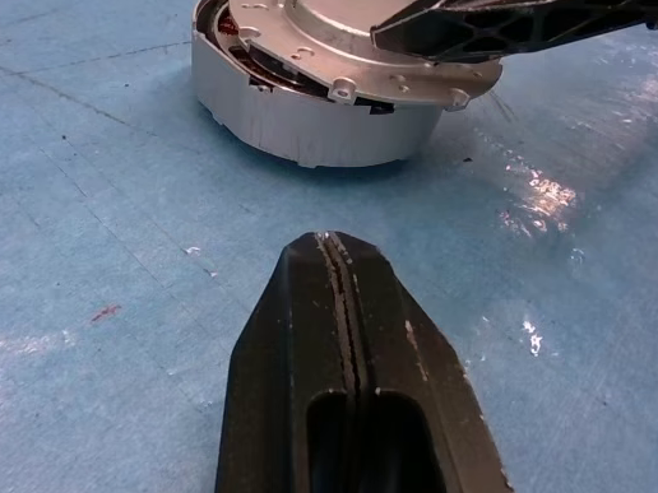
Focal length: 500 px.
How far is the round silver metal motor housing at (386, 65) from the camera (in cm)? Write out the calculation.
Actual size: about 10.2 cm
Endpoints: (193, 65), (499, 65)
Size in pixels = 499 - 193 = 306 px
Depth = focal length * actual size / size in pixels = 500 * 10.2 / 306 = 16.7 cm
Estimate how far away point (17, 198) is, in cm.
14.6
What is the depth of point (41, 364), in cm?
11.3
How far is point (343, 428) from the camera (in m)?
0.062
